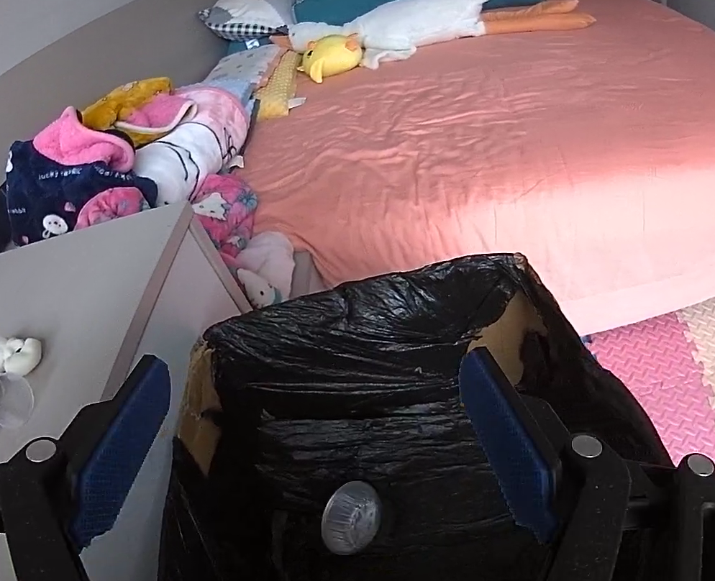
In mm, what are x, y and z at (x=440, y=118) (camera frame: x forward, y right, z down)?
(967, 201, -397)

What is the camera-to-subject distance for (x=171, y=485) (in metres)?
0.30

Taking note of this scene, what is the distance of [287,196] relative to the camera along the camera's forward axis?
86.6 centimetres

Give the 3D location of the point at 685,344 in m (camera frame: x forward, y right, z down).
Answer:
(0.881, 0.828, 0.160)

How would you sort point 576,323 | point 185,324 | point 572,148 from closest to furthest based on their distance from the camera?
point 185,324, point 572,148, point 576,323

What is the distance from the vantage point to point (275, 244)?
0.77 metres

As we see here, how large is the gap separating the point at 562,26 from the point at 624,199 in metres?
0.85

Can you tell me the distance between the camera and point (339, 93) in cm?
120.0

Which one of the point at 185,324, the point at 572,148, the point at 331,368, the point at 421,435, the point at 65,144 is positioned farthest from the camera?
the point at 572,148

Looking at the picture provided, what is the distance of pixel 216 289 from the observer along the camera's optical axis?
45.4cm

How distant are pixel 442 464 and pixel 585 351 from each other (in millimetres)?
239

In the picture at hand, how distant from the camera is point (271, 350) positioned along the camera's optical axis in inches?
16.58

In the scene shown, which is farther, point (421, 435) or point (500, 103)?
point (500, 103)

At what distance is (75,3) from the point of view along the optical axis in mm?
770

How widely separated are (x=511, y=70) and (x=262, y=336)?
41.15 inches

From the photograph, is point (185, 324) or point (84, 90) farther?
point (84, 90)

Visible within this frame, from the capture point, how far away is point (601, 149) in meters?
0.75

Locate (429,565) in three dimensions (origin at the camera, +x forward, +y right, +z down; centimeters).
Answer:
(37.5, 7.7, 27.4)

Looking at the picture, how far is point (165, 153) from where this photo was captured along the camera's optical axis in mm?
737

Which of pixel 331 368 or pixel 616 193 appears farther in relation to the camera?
pixel 616 193

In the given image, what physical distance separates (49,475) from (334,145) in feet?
3.21

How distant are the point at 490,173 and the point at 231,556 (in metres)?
0.74

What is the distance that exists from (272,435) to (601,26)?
5.038 feet
